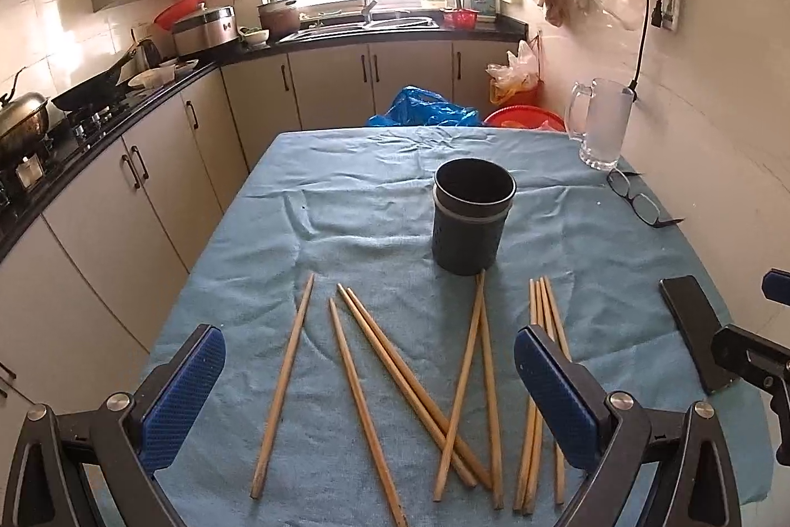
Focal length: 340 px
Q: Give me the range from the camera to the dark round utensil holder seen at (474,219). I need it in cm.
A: Approximately 30.3 centimeters.
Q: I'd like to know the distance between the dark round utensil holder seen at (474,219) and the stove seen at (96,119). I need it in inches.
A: Around 47.1 inches, point to point.
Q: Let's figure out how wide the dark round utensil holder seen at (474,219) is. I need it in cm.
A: It's about 7.1 centimeters across.
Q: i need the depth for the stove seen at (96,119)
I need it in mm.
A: 827 millimeters.
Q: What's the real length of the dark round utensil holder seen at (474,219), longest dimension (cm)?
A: 12.5 centimeters end to end.
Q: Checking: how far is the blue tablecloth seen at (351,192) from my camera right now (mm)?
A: Roughly 492 millimeters.
